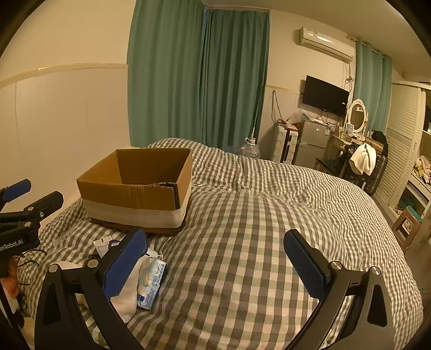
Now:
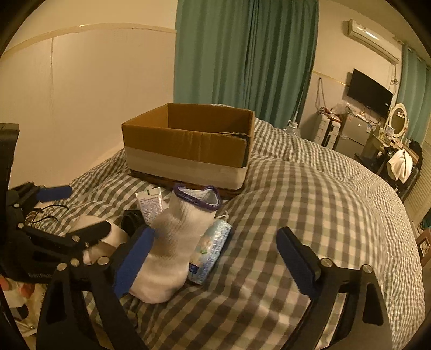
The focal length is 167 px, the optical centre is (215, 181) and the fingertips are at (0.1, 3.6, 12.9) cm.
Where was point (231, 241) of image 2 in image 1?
[167, 275]
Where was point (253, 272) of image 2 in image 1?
[180, 299]
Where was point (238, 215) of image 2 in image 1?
[174, 252]
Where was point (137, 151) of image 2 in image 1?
[92, 203]
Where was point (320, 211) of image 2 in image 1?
[255, 246]
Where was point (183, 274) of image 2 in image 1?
[132, 302]
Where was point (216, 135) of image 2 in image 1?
[148, 186]
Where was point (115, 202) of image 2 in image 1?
[82, 247]
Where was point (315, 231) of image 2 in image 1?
[248, 266]
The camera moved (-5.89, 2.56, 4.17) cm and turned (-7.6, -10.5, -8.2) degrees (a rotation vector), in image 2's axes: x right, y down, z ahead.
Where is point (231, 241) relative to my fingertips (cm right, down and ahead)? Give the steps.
Same point in image 1: (167, 275)
Lens distortion: too large to triangulate
Depth by eye ≈ 16.8 cm
Right of the camera ≈ 1.8 cm
Down from the camera ≈ 6.5 cm
Offset = (right, down, depth) − fingertips = (1.8, 6.5, 16.8) − (0.1, 3.6, 12.9) = (1.7, 2.9, 3.9) cm
Between the fingers? no
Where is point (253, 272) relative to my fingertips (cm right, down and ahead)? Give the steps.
Same point in image 1: (180, 299)
Lens distortion: too large to triangulate
Depth by eye ≈ 12.4 cm
Right of the camera ≈ 3.3 cm
Down from the camera ≈ 7.8 cm
Offset = (right, down, depth) − fingertips = (3.3, 7.8, 12.4) − (0.1, 3.6, 12.9) = (3.2, 4.2, -0.5) cm
Between the fingers? no
